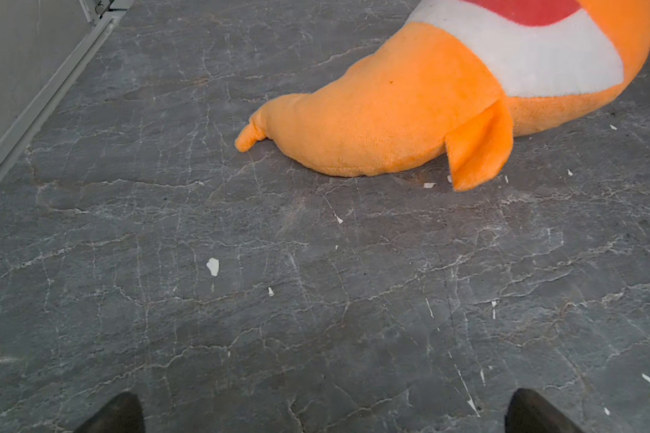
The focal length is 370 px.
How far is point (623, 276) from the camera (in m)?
0.185
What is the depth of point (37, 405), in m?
0.157
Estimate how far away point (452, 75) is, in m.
0.177
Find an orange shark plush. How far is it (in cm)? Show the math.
Location: (457, 82)
Edge pixels: (409, 15), (505, 163)
Apparent size = sqrt((505 - 409)^2 + (163 - 15)^2) = 176 px
Physical size ≈ 8.7 cm
Depth = focal length * physical size / apparent size = 370 * 8.7 / 176 = 18.3 cm
